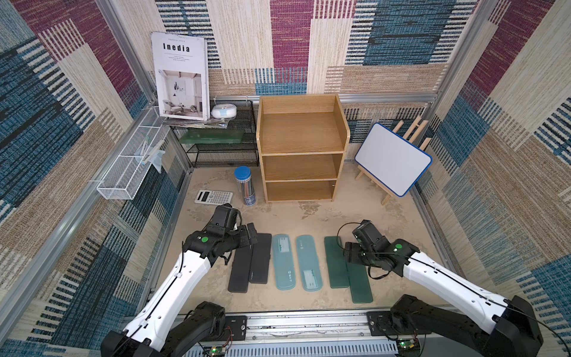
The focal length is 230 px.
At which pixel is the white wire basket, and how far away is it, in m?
(122, 181), 0.713 m
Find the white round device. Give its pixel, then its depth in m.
(223, 111), 0.887 m
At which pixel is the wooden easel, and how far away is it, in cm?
(420, 126), 88.4 cm
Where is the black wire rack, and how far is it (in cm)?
(230, 146), 118.2 cm
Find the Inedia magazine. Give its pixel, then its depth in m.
(182, 62), 0.775 m
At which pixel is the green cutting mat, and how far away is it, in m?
(192, 135), 1.013 m
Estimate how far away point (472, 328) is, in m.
0.492
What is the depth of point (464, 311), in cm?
46.2
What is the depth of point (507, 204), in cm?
68.1
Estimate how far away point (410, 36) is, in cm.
79.7
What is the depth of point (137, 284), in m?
0.843
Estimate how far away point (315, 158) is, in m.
1.010
